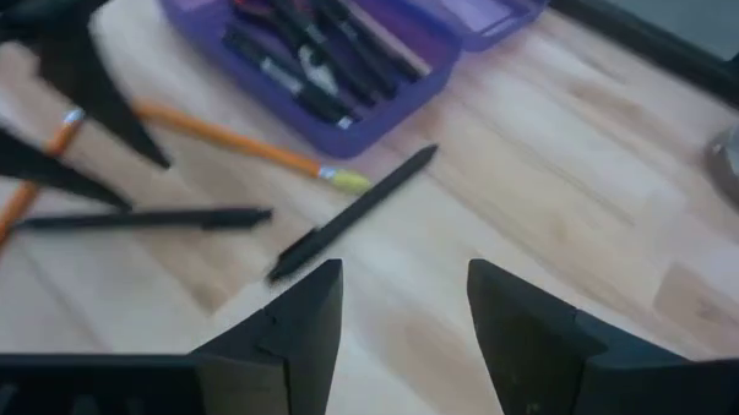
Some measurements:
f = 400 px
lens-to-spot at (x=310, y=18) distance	32 cm
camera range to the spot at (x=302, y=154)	27 cm
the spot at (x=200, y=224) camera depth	24 cm
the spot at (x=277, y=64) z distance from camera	29 cm
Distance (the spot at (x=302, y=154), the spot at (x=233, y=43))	11 cm
